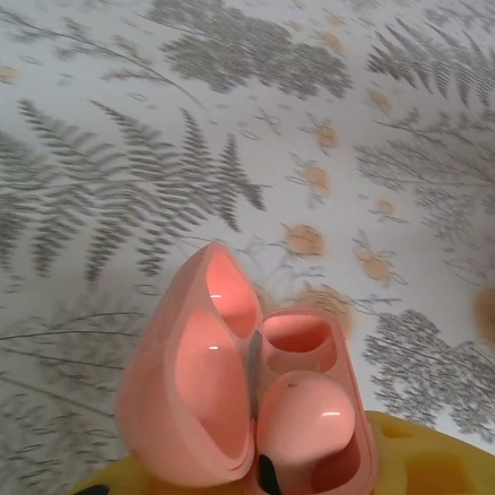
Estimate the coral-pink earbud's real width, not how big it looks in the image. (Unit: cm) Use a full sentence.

The breadth of the coral-pink earbud is about 1.3 centimetres.

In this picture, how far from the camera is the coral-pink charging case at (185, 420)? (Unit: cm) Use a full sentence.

The coral-pink charging case at (185, 420) has a depth from the camera of 5.3 centimetres.

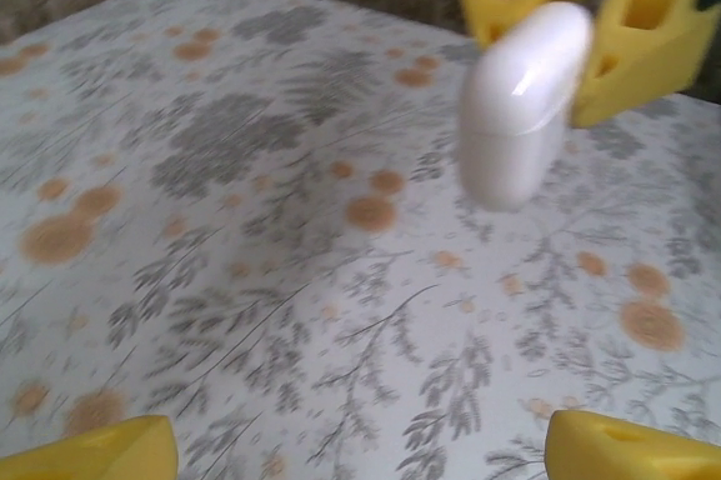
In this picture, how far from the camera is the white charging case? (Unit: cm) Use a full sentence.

The white charging case has a depth from the camera of 10.8 centimetres.

